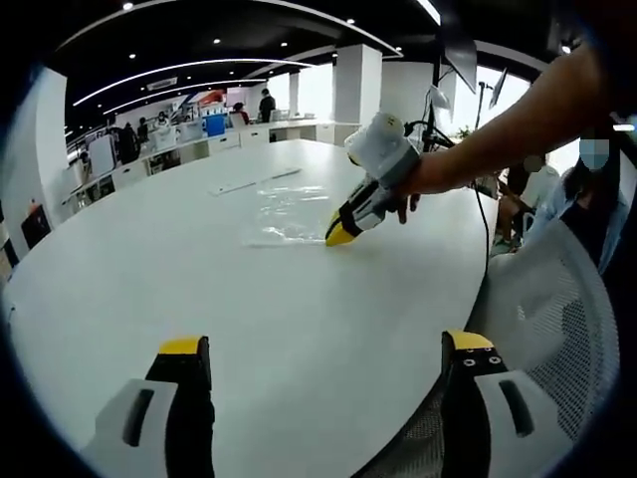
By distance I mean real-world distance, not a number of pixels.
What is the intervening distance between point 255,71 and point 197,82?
1.94 metres

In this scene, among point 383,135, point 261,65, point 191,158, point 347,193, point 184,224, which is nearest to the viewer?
point 383,135

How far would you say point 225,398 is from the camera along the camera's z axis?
0.434ft

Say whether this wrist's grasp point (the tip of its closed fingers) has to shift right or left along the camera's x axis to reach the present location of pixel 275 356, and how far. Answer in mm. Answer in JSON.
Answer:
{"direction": "left", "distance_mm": 45}

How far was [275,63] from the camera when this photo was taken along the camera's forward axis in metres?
4.51

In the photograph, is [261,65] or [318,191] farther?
[261,65]

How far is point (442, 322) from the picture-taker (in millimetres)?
209

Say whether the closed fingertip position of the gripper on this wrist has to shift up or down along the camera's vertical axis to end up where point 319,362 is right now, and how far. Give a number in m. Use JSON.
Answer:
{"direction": "down", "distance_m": 0.064}

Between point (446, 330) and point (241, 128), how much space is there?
122.61 inches

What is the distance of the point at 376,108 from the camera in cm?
395.5

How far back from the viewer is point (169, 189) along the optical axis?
1.809 ft

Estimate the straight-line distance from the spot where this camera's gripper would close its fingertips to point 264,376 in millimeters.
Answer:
96

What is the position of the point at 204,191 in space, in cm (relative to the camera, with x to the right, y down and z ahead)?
(-33.9, -13.9, 51.6)

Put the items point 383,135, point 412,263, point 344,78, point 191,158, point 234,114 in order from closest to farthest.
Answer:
point 383,135, point 412,263, point 191,158, point 234,114, point 344,78

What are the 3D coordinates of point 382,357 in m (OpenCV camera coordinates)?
(0.057, 0.113, 0.179)

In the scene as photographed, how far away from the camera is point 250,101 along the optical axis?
5442mm

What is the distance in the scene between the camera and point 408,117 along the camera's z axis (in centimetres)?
391.1

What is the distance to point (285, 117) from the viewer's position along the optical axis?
388.4cm

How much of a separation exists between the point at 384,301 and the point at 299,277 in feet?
0.37

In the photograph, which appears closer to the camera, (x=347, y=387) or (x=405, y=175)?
(x=347, y=387)

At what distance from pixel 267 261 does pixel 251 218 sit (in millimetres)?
139

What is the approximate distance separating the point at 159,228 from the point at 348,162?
0.68 metres

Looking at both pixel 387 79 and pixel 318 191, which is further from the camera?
pixel 387 79

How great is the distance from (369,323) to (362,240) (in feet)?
0.52

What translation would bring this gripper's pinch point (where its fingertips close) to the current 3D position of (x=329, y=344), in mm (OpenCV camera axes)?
(8, 52, 68)

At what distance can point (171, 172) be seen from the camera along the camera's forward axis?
73.4cm

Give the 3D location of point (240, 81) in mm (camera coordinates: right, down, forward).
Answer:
(-2821, -5344, 5126)
